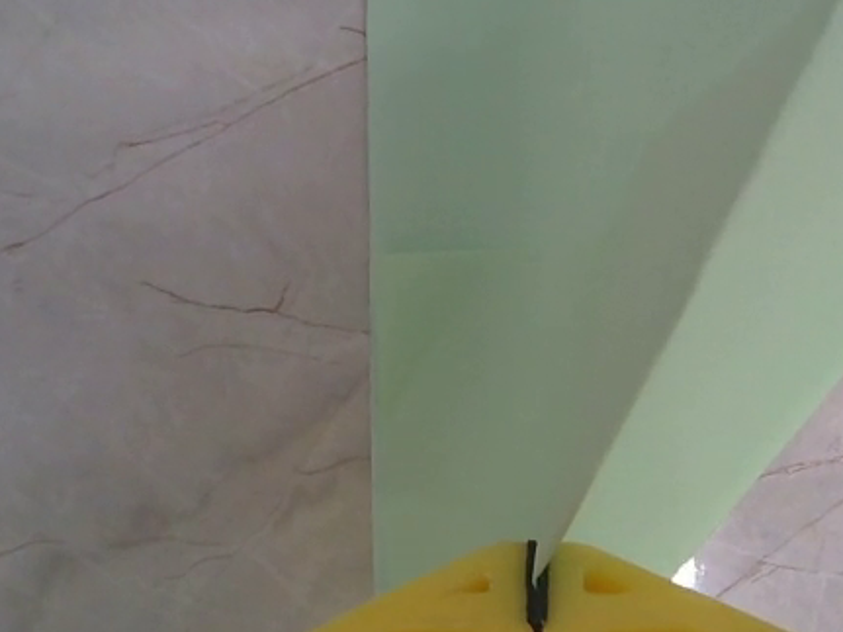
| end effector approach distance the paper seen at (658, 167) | 5 cm |
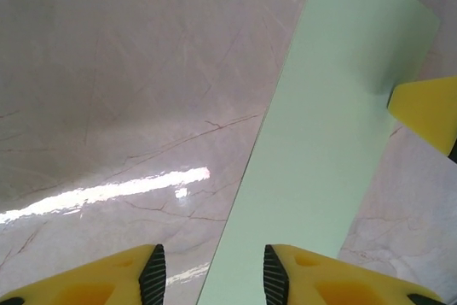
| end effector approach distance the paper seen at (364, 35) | 9 cm |
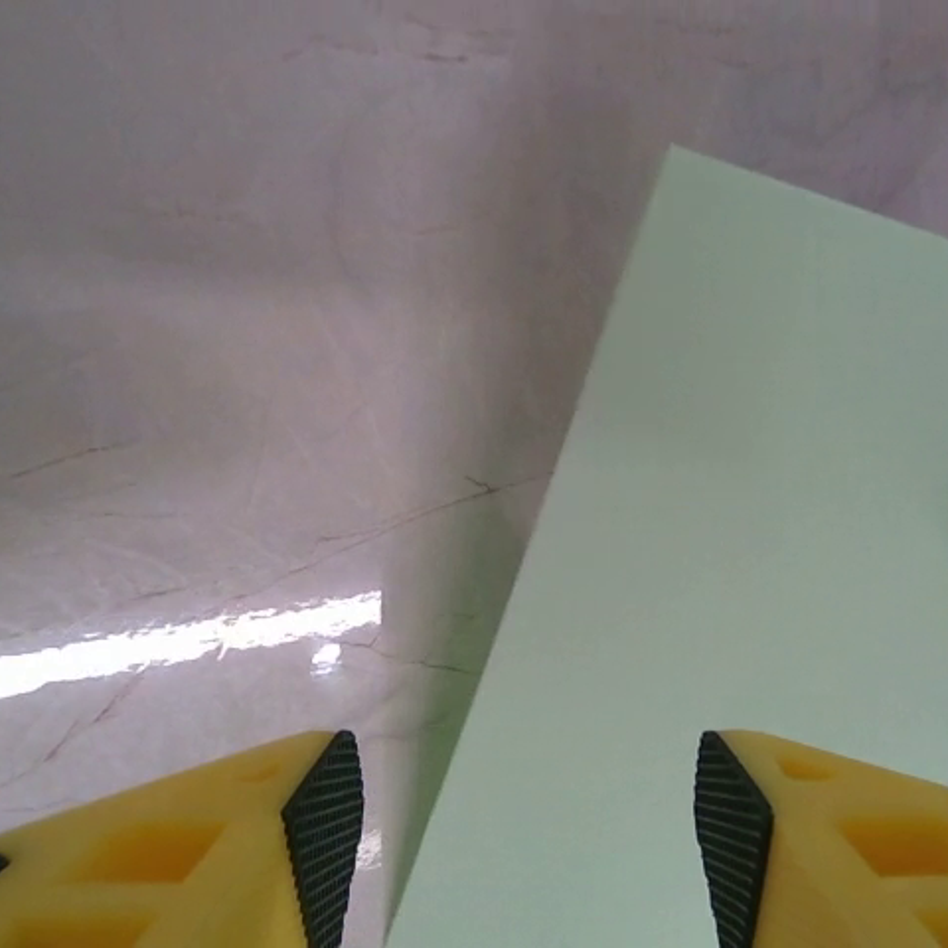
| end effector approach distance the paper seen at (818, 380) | 5 cm |
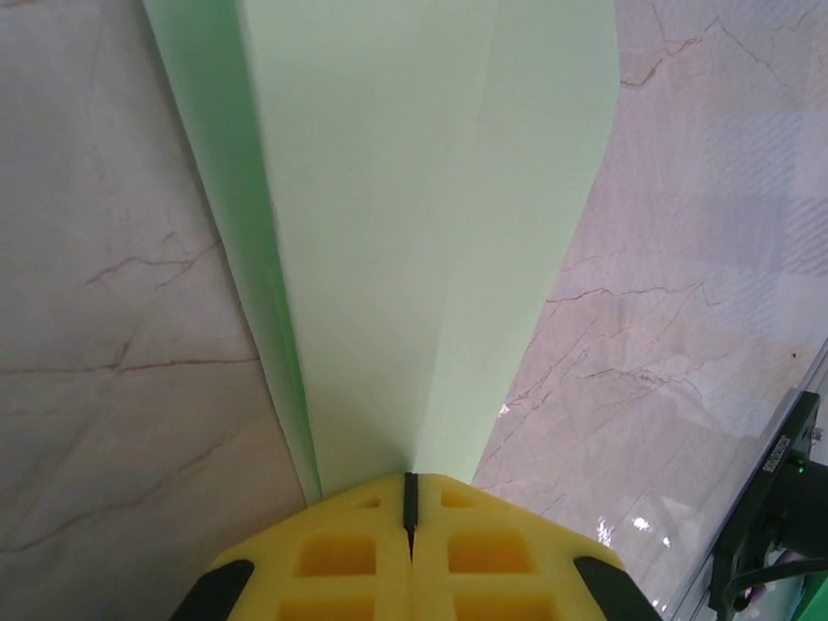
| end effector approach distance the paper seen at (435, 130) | 2 cm |
